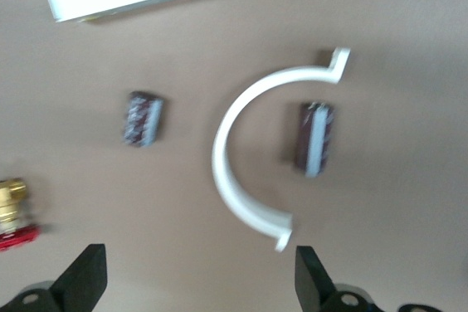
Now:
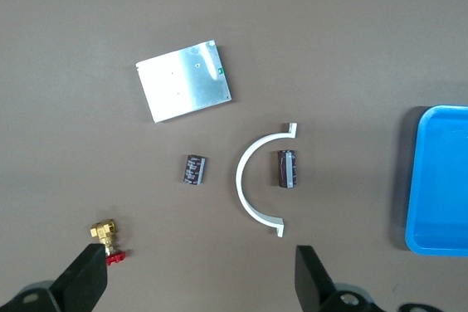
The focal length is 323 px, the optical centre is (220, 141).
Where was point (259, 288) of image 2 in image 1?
[239, 304]
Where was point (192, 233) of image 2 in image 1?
[142, 217]
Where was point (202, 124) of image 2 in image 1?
[161, 33]
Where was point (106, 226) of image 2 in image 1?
[6, 190]
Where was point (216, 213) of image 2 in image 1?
[181, 193]
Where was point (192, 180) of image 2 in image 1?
[133, 138]
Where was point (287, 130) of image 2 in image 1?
[327, 63]
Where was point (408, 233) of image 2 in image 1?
out of view
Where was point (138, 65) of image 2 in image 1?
out of view
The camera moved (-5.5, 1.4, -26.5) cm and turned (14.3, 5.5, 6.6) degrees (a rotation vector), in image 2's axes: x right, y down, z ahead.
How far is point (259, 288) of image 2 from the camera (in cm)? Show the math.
In image 1: (239, 304)
Lens distortion: small
Without the rotation = (239, 304) rotated by (-14.3, -5.5, -6.6) degrees = (236, 419)
Parallax in y = 419 - 288 = 131 px
Pixels from centre = 419 - 141 = 278 px
Depth = (focal length · move down - pixels from centre · move ahead) / parallax = (323 · 1.4 - 278 · (-26.5)) / 131 = (452.2 - (-7367)) / 131 = 7819.2 / 131 = 59.7 cm
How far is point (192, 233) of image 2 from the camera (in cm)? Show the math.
In image 1: (142, 217)
Lens distortion: small
Without the rotation = (142, 217) rotated by (-14.3, -5.5, -6.6) degrees = (114, 325)
Parallax in y = 325 - 233 = 92 px
Pixels from centre = 325 - 141 = 184 px
Depth = (focal length · move down - pixels from centre · move ahead) / parallax = (323 · 1.4 - 184 · (-26.5)) / 92 = (452.2 - (-4876)) / 92 = 5328.2 / 92 = 57.9 cm
